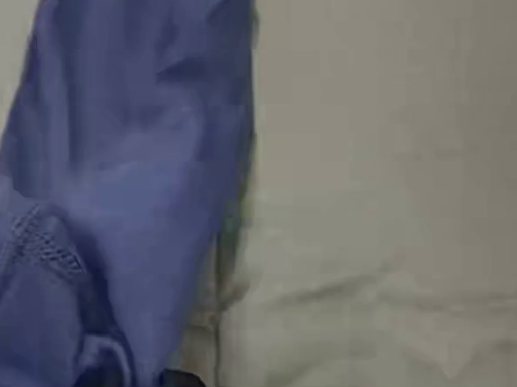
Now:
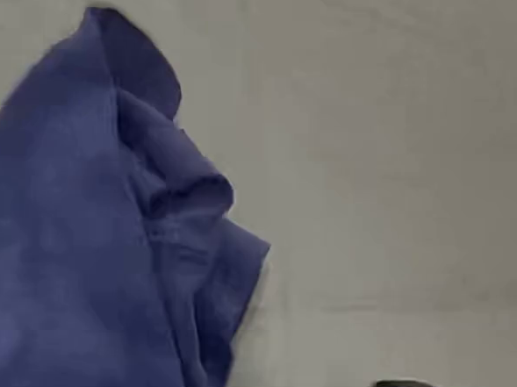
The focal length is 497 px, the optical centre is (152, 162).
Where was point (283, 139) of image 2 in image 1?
out of view
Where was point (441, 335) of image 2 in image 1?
out of view
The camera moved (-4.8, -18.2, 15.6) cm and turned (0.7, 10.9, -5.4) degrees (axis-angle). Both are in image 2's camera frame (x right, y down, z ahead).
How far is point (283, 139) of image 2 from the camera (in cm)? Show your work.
Match in image 1: out of view, so can't triangulate
Estimated depth: about 18.2 cm
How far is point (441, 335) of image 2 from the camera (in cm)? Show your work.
Match in image 1: out of view, so can't triangulate
Estimated depth: about 13.8 cm
